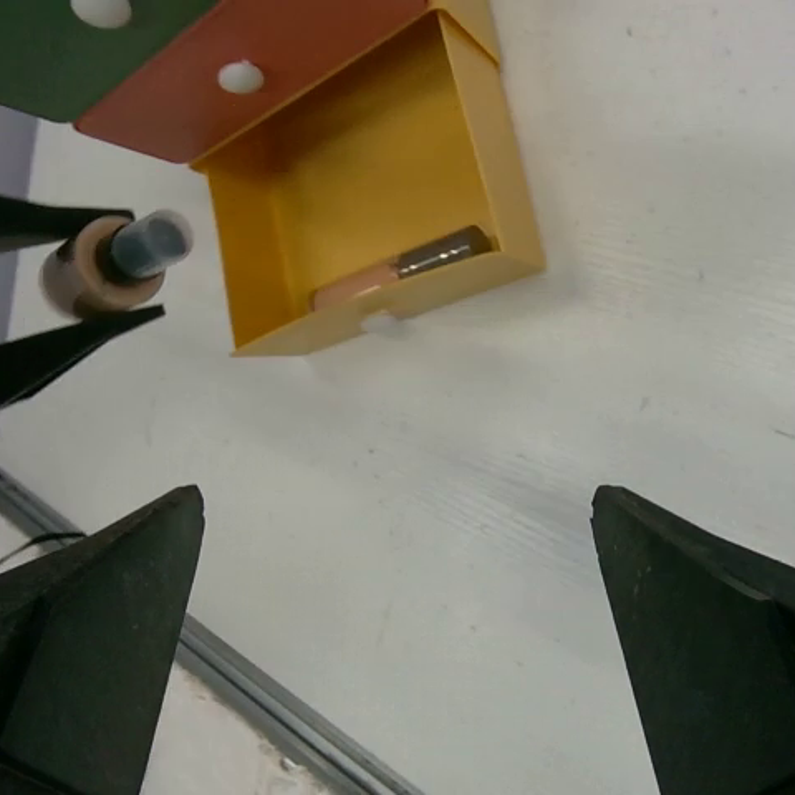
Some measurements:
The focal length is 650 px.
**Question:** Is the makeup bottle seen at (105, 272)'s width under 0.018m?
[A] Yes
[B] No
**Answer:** [B]

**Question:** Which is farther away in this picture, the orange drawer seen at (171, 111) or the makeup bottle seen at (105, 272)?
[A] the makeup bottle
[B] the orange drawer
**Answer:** [B]

